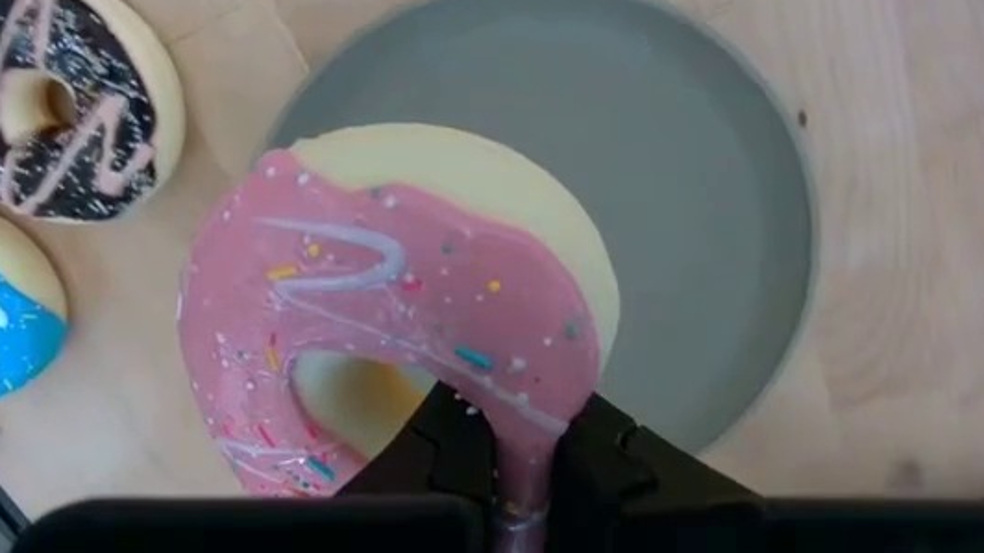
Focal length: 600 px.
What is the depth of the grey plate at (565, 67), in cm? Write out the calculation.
Physical size: about 18.4 cm
Opposite edges: (395, 16), (798, 320)
Apparent size = sqrt((798 - 395)^2 + (320 - 16)^2) = 505 px
Depth = focal length * physical size / apparent size = 600 * 18.4 / 505 = 21.9 cm
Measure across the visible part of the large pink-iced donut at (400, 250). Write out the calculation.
Physical size: about 6.9 cm
Opposite edges: (183, 287), (610, 347)
Apparent size = sqrt((610 - 183)^2 + (347 - 287)^2) = 431 px
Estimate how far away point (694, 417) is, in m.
0.234
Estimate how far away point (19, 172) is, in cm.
19.9
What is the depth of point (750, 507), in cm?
3.7
